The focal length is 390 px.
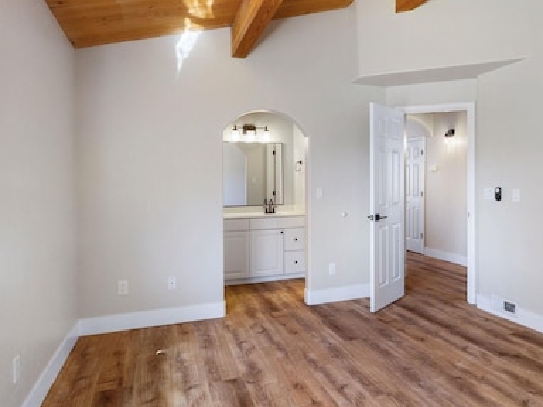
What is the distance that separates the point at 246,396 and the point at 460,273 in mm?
3865

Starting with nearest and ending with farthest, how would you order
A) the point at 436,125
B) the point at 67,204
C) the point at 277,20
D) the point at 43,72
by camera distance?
the point at 43,72 < the point at 67,204 < the point at 277,20 < the point at 436,125

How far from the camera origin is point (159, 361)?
2959 millimetres

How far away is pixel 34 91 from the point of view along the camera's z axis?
246 cm

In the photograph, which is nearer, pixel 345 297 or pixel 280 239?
pixel 345 297

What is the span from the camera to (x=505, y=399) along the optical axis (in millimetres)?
2153

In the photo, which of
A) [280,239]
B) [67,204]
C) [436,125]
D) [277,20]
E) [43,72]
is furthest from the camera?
[436,125]

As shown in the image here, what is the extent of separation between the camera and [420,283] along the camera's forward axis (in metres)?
4.72

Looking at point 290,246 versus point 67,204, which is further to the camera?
point 290,246

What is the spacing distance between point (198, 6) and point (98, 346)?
2.78 metres

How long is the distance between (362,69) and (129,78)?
7.31 feet

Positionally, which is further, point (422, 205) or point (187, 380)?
point (422, 205)

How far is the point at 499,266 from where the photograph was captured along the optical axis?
11.4ft

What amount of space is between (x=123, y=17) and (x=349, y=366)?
304 centimetres

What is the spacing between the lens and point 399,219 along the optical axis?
13.4ft

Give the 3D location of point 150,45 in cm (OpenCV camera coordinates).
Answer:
(-103, -139, 354)

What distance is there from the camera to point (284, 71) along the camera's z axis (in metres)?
3.87

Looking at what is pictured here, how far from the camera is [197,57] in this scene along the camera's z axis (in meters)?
3.62

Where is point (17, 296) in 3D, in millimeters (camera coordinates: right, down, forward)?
(-1274, 469, 2175)

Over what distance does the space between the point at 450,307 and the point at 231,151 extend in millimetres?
3346

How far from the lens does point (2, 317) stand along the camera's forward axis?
196 cm

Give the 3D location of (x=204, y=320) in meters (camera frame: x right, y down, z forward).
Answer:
(-0.59, 1.08, 3.73)

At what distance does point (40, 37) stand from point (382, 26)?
2.89 metres
